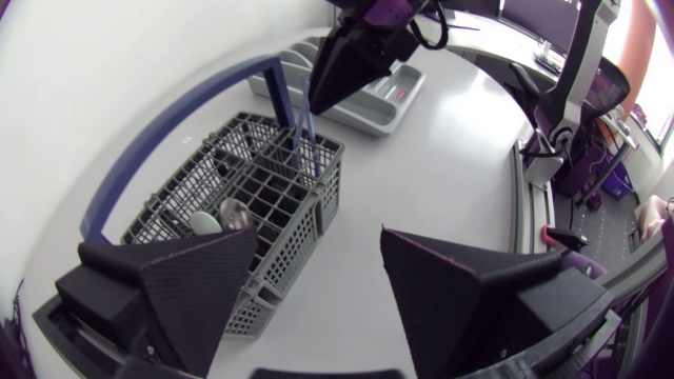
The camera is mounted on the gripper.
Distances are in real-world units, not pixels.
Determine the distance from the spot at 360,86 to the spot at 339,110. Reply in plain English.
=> The Euclidean distance from the spot at 360,86 to the spot at 339,110 measures 8.4 inches.
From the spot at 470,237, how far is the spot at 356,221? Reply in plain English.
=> Between the spot at 470,237 and the spot at 356,221, the distance is 6.8 inches.
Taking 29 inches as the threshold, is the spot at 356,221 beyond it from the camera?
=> No.
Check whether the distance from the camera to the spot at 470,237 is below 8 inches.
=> No.
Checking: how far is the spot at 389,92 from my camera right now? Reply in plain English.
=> The spot at 389,92 appears at a camera distance of 20.0 inches.
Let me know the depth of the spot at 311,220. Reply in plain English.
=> The range from the camera to the spot at 311,220 is 9.3 inches.
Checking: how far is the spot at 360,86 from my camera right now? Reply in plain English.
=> The spot at 360,86 lies at roughly 7.6 inches from the camera.
